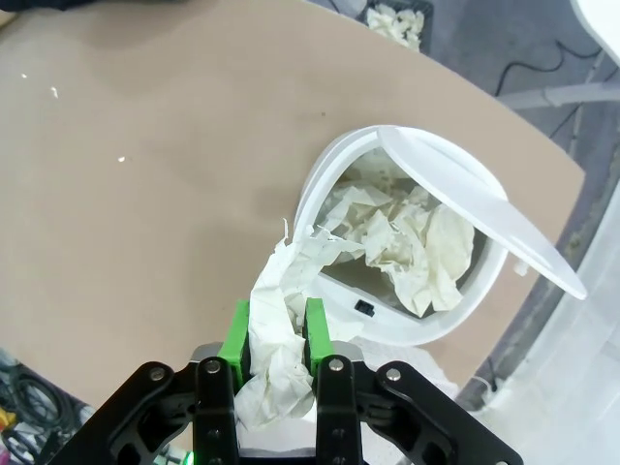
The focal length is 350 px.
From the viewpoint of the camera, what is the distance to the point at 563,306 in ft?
4.11

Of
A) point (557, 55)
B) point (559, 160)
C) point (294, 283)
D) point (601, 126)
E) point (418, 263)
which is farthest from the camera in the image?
point (601, 126)

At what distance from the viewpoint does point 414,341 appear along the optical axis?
0.742 ft

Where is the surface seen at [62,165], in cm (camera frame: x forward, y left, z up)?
(32.2, 27.7, 8.5)

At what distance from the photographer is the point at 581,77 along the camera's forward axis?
1045 mm

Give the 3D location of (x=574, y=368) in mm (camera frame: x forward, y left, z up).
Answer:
(1045, -1043, -503)

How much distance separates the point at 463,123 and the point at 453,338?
0.24m

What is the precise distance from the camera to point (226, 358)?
108 millimetres

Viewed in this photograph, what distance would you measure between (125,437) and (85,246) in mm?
347

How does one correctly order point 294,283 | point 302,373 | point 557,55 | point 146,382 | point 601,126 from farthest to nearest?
point 601,126 → point 557,55 → point 294,283 → point 302,373 → point 146,382

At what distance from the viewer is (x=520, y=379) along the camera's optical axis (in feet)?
4.30

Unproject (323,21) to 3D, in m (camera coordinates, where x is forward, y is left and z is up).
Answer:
(0.283, -0.012, 0.202)

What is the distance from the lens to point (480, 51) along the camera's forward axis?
1.04m

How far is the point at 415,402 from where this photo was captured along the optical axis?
88 mm

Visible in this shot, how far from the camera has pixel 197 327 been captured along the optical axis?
38.0cm

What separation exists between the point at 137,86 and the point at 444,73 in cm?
30.0

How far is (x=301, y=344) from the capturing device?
0.13 metres

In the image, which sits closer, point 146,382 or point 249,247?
point 146,382

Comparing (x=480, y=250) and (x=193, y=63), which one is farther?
(x=193, y=63)

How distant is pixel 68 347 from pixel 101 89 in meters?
0.34

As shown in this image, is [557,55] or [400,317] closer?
[400,317]

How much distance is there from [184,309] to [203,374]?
298mm

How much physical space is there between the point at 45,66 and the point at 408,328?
1.491ft
